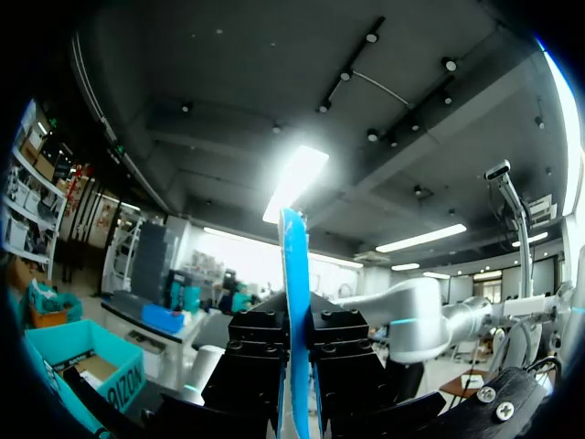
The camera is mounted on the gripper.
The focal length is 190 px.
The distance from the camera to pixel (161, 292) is 1.37 metres.
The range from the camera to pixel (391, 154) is 1.80 metres.
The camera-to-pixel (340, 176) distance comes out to 2.71 metres.
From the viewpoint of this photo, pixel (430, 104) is 1.22 metres away.
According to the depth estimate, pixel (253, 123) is 2.10 metres from the camera.
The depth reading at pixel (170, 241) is 1.60 metres.
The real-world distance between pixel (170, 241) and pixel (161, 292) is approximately 0.50 metres.
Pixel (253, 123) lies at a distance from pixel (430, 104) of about 1.99 metres.
